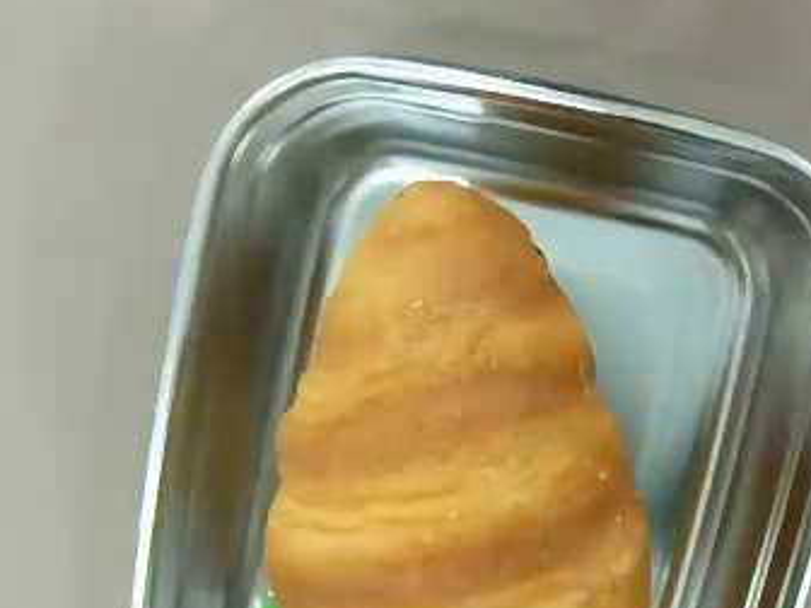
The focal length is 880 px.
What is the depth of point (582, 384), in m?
0.11
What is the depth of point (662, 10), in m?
0.20
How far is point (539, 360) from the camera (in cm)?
10.8
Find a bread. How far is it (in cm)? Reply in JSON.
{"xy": [459, 529], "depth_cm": 10.5}
